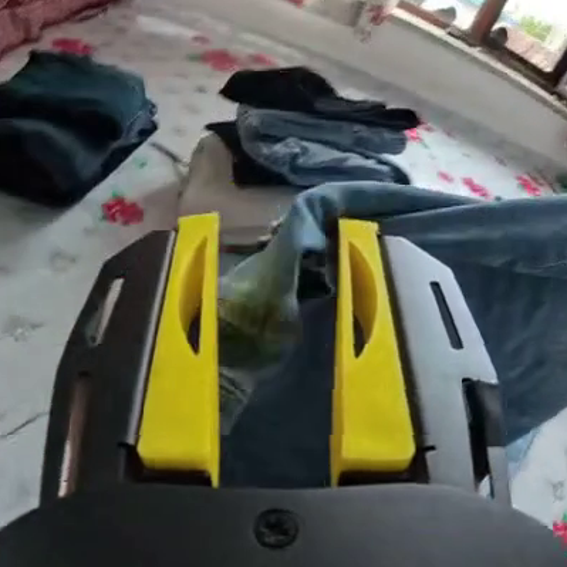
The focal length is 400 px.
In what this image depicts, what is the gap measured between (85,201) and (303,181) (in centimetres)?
39.1

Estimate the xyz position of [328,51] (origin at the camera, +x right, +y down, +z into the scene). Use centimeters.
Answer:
(19.8, -98.8, 152.1)

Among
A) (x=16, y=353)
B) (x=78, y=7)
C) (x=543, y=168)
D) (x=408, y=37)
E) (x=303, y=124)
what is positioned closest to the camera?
(x=16, y=353)

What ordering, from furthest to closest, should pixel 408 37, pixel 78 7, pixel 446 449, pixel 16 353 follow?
pixel 408 37 > pixel 78 7 > pixel 16 353 > pixel 446 449

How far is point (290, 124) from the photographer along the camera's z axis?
1.879 ft

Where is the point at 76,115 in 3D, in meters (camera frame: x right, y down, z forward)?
(-0.308, -0.237, 0.505)

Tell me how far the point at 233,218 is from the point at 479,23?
1.862 meters

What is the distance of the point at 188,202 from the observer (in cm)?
59.7

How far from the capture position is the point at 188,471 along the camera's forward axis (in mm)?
66

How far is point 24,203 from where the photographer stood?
23.39 inches

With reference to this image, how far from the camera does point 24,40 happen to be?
91.6 centimetres

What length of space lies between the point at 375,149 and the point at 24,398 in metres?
0.623

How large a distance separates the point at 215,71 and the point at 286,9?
0.519 m

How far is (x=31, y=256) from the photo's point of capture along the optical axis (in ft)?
1.782

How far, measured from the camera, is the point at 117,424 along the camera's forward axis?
0.226 ft

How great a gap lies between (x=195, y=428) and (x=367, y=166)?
0.577 m

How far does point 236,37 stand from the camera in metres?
1.428

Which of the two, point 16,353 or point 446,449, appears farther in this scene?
point 16,353

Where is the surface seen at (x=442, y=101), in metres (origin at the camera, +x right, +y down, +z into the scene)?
(0.758, -0.837, 1.662)

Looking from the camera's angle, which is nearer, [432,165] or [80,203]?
[80,203]

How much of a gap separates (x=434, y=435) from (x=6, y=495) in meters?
0.480

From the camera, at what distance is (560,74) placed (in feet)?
5.480

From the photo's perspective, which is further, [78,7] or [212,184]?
[78,7]
